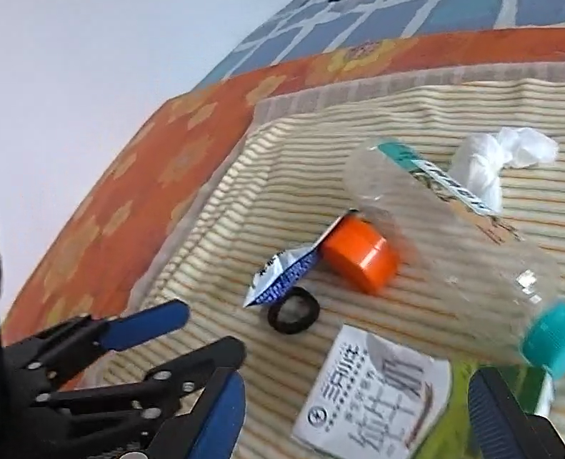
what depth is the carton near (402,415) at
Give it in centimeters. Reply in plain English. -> Close to 17.1 cm.
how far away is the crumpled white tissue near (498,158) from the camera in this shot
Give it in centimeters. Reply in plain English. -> I'd estimate 24.0 cm.
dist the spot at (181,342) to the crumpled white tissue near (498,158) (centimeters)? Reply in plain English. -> Looks like 26.8 cm.
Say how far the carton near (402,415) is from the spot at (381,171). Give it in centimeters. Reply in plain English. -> About 14.2 cm.
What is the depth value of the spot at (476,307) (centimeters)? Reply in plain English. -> Estimated at 18.8 cm.
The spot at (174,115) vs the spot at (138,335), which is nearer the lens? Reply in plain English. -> The spot at (138,335) is closer.
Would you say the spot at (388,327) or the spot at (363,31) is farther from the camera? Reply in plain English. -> That's the spot at (363,31).
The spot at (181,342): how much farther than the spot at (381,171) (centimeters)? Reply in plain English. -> Around 8.3 cm deeper.
